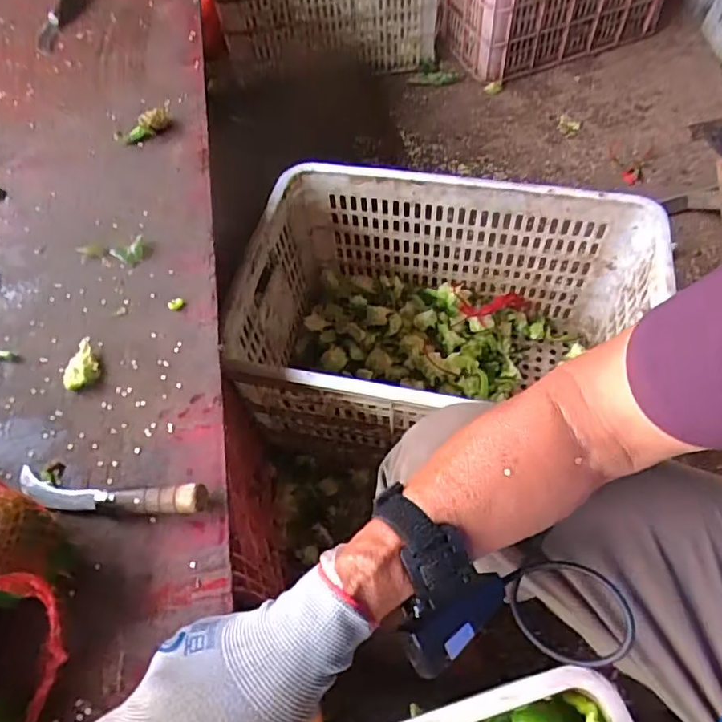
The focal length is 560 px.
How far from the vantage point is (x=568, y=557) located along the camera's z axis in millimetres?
389

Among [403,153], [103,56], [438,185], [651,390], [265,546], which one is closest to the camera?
[651,390]

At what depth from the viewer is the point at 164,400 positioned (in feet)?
1.809

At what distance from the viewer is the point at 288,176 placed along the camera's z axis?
2.553 feet

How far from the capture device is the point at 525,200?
0.753 meters

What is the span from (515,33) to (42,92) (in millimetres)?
941

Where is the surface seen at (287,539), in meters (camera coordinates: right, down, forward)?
(-0.104, 0.254, 0.799)

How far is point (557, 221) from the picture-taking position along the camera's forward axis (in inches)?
30.43

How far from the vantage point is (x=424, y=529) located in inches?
12.44

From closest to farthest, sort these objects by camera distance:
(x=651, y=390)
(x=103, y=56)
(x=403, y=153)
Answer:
(x=651, y=390), (x=103, y=56), (x=403, y=153)

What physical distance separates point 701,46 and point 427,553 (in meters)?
1.511

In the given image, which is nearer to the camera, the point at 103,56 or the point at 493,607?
the point at 493,607

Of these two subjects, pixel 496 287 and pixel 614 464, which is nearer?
pixel 614 464

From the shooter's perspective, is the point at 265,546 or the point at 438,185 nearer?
the point at 265,546

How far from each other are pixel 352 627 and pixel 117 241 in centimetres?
55.7

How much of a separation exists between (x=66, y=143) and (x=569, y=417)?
0.765 metres

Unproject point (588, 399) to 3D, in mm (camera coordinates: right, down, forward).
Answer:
(138, 23, 337)

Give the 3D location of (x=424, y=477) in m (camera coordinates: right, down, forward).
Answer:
(0.039, 0.072, 0.345)

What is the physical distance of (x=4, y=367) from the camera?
589 millimetres

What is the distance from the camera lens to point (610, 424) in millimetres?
334

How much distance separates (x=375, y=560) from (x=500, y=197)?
585mm

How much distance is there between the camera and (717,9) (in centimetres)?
131.6

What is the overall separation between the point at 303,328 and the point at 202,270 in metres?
0.299
